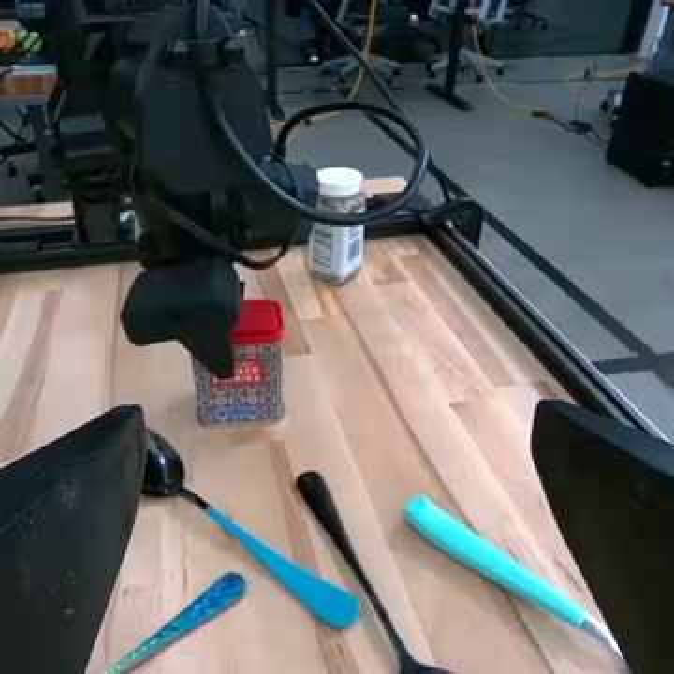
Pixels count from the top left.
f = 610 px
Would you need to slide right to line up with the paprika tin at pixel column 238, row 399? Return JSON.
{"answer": false}
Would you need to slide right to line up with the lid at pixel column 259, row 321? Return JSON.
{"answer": false}
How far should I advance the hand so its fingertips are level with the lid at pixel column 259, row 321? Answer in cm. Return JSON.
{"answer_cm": 29.8}
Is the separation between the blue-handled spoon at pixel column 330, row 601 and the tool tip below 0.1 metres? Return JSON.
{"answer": false}
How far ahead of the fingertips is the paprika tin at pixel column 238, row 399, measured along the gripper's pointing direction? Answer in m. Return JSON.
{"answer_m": 0.302}
